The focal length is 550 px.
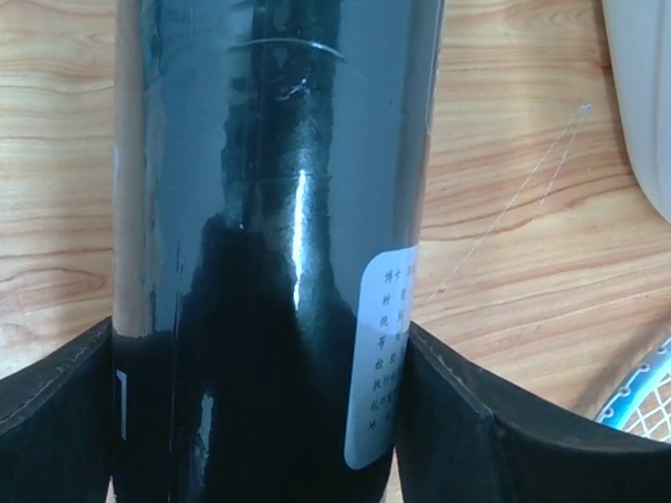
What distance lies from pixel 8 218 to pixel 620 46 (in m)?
0.178

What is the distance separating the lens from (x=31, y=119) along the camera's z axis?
0.423 feet

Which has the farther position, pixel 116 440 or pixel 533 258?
pixel 533 258

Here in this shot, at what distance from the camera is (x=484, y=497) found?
0.083 metres

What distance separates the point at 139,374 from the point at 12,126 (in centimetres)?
7.5

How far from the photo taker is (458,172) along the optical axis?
175mm

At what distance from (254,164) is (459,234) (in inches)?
4.10

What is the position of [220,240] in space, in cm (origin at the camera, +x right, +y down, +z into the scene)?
(-2.0, -0.2, 9.1)

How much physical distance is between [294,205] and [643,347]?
177 mm

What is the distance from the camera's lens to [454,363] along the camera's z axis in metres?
0.111

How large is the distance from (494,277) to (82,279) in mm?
128

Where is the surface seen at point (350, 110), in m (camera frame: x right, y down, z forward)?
(0.002, -0.023, 0.093)

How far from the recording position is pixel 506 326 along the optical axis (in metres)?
0.193

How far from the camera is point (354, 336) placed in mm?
101

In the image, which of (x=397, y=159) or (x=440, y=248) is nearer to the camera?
(x=397, y=159)

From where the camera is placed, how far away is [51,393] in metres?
0.088

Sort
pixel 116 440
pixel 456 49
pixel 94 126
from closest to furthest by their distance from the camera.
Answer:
pixel 116 440, pixel 94 126, pixel 456 49

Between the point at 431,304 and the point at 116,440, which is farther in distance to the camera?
the point at 431,304

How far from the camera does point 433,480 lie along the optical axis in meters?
0.106

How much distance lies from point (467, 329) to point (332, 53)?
121mm

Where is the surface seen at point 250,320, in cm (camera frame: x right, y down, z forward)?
(-1.5, 1.2, 9.3)

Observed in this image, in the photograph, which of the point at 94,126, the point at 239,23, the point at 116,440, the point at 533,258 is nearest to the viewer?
the point at 239,23

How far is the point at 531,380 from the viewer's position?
201 mm
